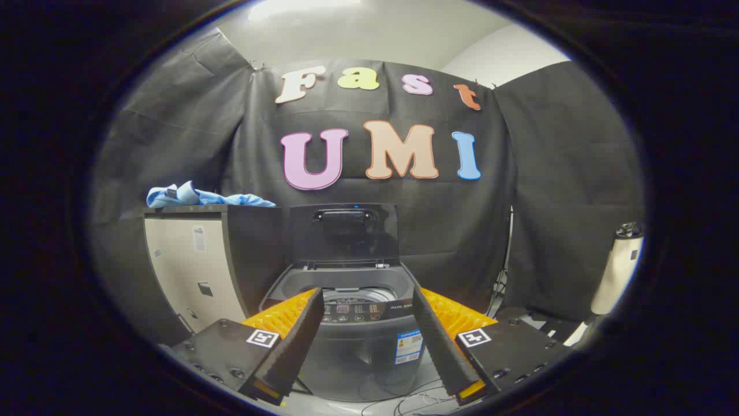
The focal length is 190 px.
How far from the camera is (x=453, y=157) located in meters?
0.82

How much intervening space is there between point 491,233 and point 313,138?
102.9 cm

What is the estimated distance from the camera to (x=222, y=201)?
1.147ft

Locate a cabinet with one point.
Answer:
[193,263]

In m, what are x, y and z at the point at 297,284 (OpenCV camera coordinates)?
(-0.231, 0.238, 0.505)

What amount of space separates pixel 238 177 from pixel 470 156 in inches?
44.49

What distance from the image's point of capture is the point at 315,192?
755mm

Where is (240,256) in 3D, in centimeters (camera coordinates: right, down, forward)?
(-28.2, 9.9, 32.0)

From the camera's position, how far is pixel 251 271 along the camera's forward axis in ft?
1.16

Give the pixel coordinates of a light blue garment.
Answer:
(199, 197)

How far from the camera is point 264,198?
2.408ft

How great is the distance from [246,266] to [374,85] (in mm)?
1045

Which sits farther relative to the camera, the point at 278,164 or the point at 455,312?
the point at 278,164

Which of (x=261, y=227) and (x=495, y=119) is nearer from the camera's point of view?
(x=261, y=227)

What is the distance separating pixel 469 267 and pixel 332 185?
2.659ft

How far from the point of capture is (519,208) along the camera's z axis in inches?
36.09

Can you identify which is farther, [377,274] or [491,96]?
[491,96]

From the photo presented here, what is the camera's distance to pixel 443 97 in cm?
82.9

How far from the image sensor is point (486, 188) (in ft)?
2.79
